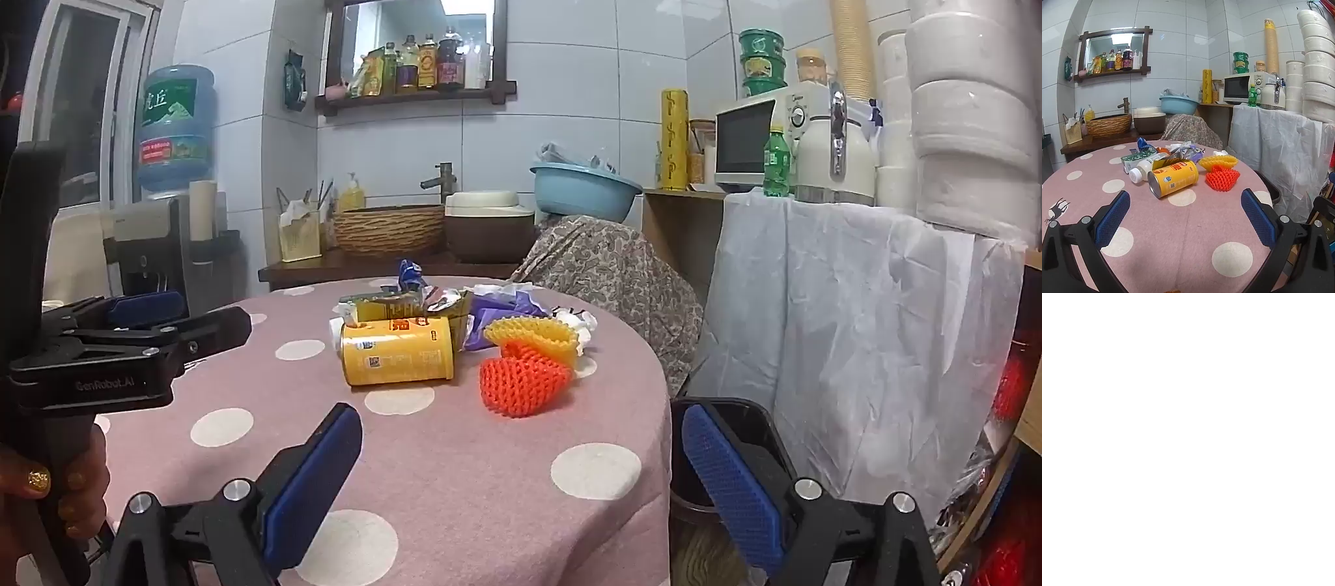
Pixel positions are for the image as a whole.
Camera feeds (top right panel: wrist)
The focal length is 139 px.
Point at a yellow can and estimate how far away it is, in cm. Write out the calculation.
Position in the image: (1172, 181)
Edge pixels: (1169, 165), (1177, 190)
Span in the image = sqrt((1177 - 1169)^2 + (190 - 165)^2) = 26 px
True span ≈ 6.2 cm
Distance from the camera = focal length * true span / span in the image = 139 * 6.2 / 26 = 33.1 cm
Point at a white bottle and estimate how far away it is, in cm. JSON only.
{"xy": [1142, 170], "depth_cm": 36.2}
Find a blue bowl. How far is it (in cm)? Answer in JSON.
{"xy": [1178, 104], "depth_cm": 104.1}
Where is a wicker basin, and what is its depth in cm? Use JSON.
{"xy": [1109, 124], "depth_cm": 82.8}
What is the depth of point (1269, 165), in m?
0.68
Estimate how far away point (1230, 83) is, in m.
1.06
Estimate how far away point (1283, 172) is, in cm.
58.0
